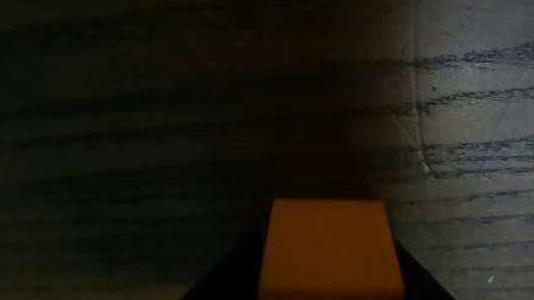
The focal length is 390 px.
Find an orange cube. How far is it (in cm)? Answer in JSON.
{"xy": [331, 283], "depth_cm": 6.9}
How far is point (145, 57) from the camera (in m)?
0.075
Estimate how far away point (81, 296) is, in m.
0.100
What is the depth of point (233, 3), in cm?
7.1
